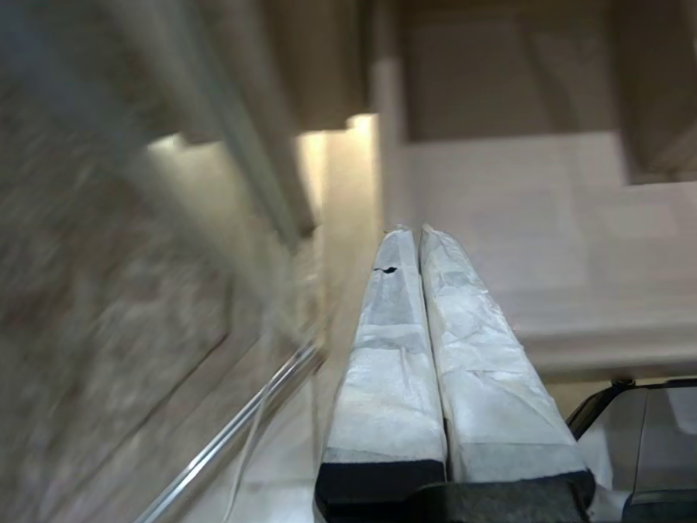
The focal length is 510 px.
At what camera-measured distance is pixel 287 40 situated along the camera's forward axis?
446 millimetres

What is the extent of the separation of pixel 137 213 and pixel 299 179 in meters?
0.317

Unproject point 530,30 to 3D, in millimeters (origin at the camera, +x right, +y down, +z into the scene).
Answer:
(200, -253, 539)

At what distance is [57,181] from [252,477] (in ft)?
1.755

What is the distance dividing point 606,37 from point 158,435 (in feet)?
2.330

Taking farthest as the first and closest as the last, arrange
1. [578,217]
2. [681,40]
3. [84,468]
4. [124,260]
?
[124,260]
[84,468]
[578,217]
[681,40]

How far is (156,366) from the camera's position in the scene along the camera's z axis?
67.9 cm

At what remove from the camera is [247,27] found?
36.4 cm

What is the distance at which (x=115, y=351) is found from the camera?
690 mm

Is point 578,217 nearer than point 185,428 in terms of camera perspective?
Yes

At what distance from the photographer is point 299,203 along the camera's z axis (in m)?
0.637

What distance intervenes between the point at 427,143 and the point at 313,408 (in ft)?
1.253

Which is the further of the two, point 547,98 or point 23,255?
point 23,255

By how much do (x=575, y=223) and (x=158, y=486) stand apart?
22.70 inches

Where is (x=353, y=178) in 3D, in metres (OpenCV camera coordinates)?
(0.008, -0.129, 0.783)

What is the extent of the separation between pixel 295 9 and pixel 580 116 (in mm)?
303

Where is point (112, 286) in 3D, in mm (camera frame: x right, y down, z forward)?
(-335, 36, 725)

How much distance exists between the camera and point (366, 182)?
78.1 centimetres

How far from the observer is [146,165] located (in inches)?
9.17

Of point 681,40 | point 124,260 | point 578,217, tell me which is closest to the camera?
point 681,40

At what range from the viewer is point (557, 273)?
0.460 meters

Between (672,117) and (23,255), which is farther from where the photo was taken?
(23,255)

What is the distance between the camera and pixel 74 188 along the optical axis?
783 millimetres
